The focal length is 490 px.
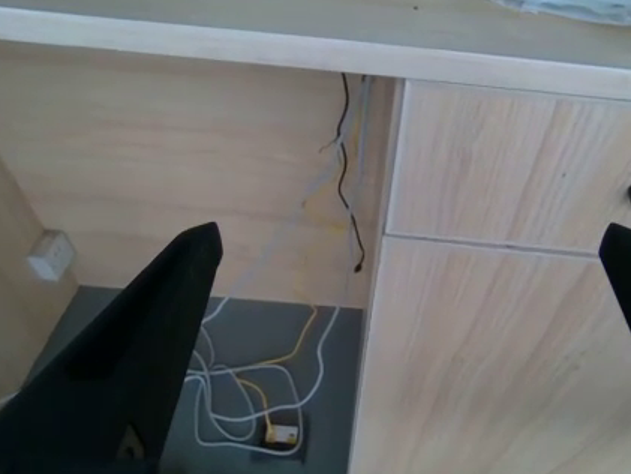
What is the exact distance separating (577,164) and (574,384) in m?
0.31

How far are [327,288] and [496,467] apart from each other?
62.7 centimetres

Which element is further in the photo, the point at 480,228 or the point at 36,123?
the point at 36,123

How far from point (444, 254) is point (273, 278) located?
90.9cm

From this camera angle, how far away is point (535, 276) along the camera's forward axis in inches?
14.55

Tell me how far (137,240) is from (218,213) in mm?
227

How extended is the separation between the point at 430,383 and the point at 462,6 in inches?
14.58

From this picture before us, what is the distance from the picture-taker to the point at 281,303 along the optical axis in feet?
4.31

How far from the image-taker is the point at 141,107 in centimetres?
94.0

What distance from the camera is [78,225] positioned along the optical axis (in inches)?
47.17

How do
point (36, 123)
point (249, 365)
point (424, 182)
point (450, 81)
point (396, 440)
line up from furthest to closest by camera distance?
point (249, 365) > point (36, 123) > point (396, 440) > point (424, 182) > point (450, 81)

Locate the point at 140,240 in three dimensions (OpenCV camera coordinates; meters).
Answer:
(-0.384, 0.011, 1.208)

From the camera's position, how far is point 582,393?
1.673 ft

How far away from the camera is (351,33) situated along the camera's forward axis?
0.26m

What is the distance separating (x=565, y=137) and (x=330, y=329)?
1.02 meters

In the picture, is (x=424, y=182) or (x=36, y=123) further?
(x=36, y=123)

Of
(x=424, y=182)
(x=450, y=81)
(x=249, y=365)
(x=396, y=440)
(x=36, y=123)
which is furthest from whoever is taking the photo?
(x=249, y=365)

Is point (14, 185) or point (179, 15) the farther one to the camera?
point (14, 185)

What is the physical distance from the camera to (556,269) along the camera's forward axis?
0.36 meters

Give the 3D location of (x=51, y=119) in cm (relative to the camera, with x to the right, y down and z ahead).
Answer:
(-46.0, -20.7, 98.7)

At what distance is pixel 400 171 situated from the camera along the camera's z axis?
314 mm

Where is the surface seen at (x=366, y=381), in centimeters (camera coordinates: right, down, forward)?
(5.7, 15.5, 53.7)

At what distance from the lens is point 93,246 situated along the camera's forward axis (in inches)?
48.97
